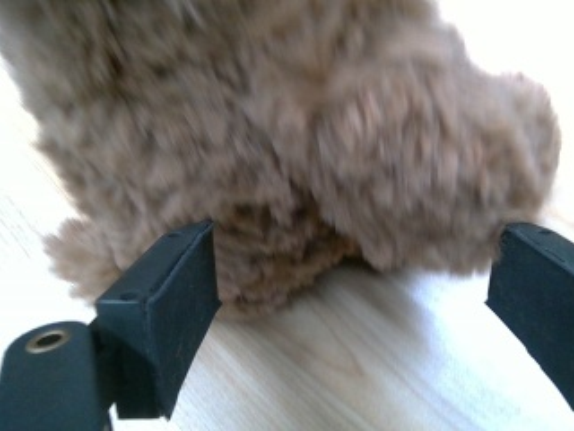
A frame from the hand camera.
what is distance of the surface at (277,70) to the camera
8.9 cm.

Give a pixel on the brown teddy bear, and its distance along the optical axis in centimeters.
(291,135), 9.1 cm

